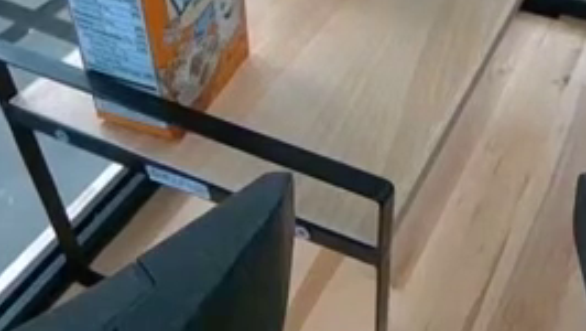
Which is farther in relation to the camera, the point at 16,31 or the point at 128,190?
the point at 16,31

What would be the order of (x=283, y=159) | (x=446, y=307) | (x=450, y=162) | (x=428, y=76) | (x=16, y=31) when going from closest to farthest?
(x=283, y=159), (x=428, y=76), (x=446, y=307), (x=450, y=162), (x=16, y=31)

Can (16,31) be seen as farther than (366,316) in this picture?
Yes

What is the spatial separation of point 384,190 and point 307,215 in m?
0.046

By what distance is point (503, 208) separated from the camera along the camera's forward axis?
0.479 meters

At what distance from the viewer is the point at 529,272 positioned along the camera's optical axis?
443 mm

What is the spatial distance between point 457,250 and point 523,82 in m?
0.181

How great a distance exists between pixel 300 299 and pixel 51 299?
5.88 inches

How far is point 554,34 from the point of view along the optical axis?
0.607 meters

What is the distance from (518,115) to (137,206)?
0.945 ft

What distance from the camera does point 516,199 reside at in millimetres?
483

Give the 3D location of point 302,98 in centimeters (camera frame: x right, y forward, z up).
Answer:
(0.5, 34.7, 3.3)

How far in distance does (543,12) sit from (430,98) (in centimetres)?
34.8

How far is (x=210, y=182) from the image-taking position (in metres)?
0.314

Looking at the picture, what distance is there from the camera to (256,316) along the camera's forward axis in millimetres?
87

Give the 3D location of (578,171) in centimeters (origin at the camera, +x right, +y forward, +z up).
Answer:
(20.5, 49.7, -0.5)

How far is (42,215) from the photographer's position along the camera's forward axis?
5.355 feet

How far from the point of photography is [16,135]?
1.230ft

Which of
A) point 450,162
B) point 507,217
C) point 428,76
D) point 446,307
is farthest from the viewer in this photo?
point 450,162

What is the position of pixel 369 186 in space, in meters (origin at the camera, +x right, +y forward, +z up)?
(0.028, 0.264, -0.007)

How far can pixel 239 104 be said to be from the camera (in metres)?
0.346

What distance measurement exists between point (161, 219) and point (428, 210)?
17.9 cm

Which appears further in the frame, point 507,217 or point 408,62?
point 507,217
